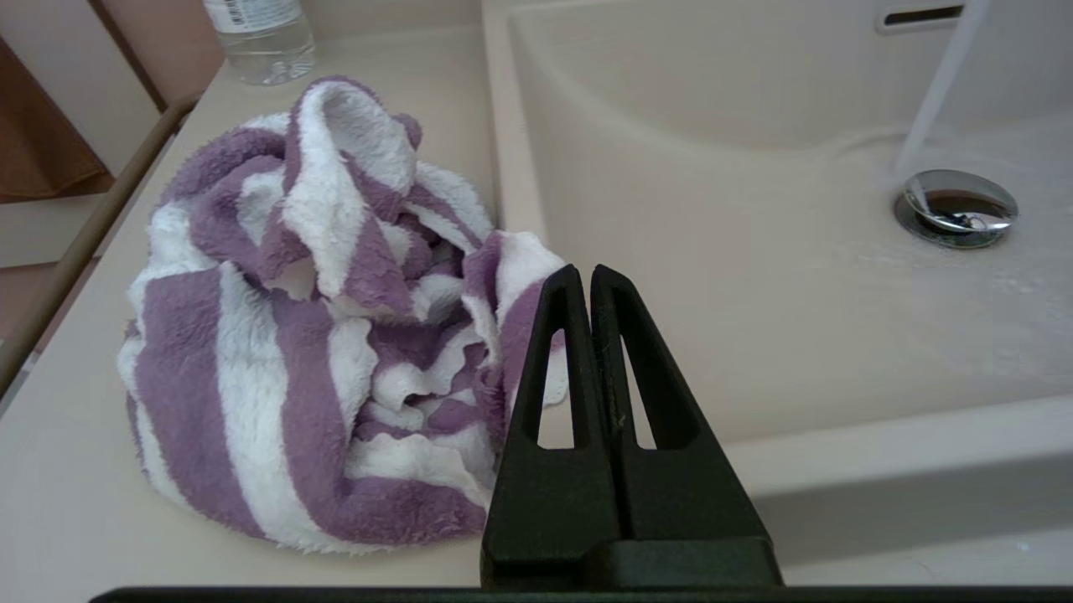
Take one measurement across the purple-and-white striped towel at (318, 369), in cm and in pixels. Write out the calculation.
Real size ≈ 14.5 cm
Edges: (266, 539), (396, 115)
Apparent size = √((396 − 266)² + (539 − 115)²) = 443 px
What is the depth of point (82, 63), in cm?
44.8
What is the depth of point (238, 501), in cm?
17.2
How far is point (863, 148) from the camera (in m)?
0.40
